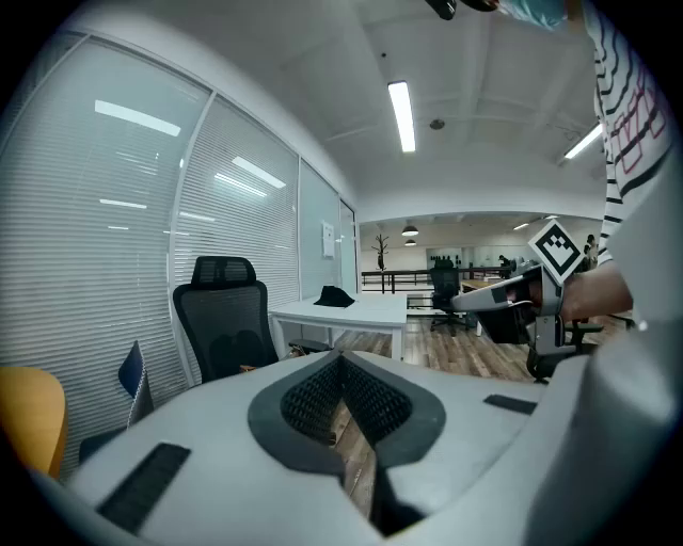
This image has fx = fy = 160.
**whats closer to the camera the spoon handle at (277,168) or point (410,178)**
spoon handle not visible

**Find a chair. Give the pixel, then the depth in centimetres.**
(223,320), 72 centimeters

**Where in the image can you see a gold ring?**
not visible

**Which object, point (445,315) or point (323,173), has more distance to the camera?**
point (445,315)

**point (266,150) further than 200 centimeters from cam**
no

